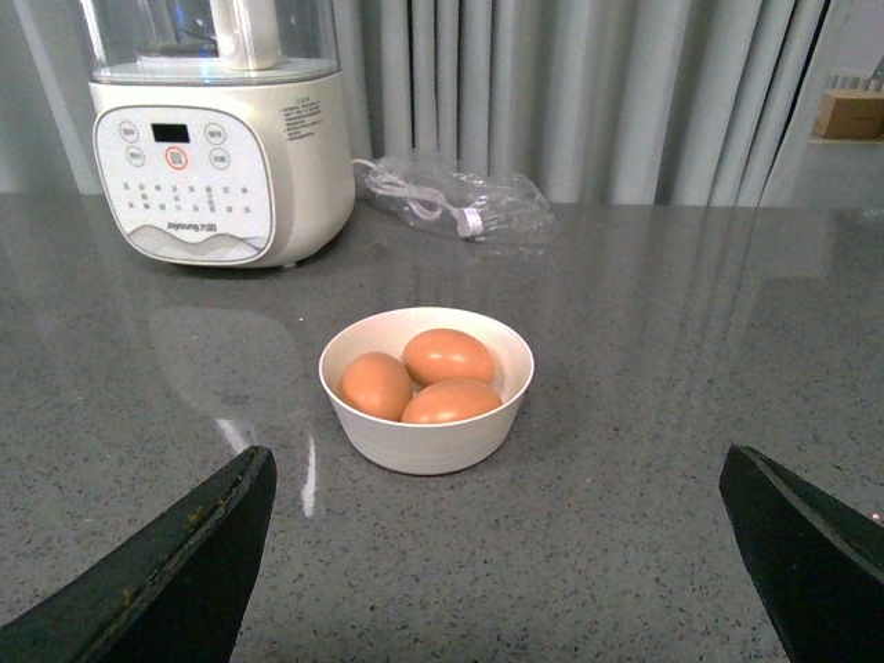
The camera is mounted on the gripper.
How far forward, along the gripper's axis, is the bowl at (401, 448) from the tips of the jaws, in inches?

5.3

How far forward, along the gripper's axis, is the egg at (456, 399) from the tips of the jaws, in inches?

6.0

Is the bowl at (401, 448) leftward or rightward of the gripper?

left

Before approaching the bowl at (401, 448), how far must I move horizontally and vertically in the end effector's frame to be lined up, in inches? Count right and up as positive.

-1.2, -4.6

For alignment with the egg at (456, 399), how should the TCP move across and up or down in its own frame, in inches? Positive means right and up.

-0.1, -3.9

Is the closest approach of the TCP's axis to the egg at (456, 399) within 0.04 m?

no

